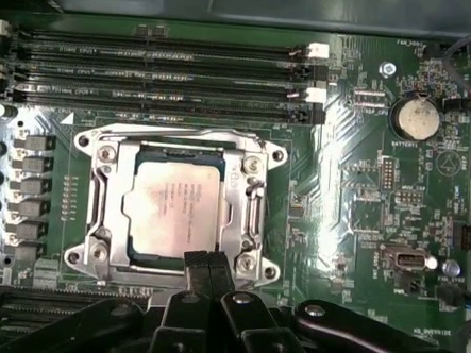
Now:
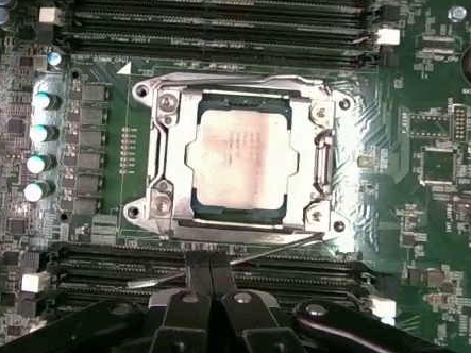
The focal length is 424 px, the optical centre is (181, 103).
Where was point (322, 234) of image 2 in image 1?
[253, 281]
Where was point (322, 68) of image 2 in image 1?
[257, 121]
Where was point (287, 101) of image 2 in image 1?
[222, 153]
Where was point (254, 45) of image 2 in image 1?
[192, 97]
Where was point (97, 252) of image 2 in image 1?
[37, 297]
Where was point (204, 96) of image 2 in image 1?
[142, 147]
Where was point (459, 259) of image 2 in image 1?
[384, 305]
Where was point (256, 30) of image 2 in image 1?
[194, 83]
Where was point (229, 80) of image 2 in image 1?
[167, 132]
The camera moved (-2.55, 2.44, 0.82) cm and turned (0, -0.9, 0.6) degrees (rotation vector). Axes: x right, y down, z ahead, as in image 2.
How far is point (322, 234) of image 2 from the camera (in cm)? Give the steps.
Same point in image 1: (253, 281)
Lens distortion: small
Without the rotation = (253, 281) rotated by (0, 0.9, -0.6) degrees = (262, 281)
Shift in x = 262 - 322 = -60 px
Pixels from centre = 262 - 181 = 81 px
Depth = (focal length · move right - pixels from centre · move ahead) / shift = (424 · (-2.55) - 81 · 0.82) / (-60) = (-1081.2 - 66.42) / (-60) = -1147.62 / (-60) = 19.1 cm
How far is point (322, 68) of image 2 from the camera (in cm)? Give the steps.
Same point in image 1: (257, 121)
Lens distortion: small
Without the rotation = (257, 121) rotated by (0, 0.9, -0.6) degrees = (264, 120)
Shift in x = 264 - 322 = -58 px
Pixels from centre = 264 - 181 = 83 px
Depth = (focal length · move right - pixels from centre · move ahead) / shift = (424 · (-2.55) - 83 · 0.82) / (-58) = (-1081.2 - 68.06) / (-58) = -1149.26 / (-58) = 19.8 cm
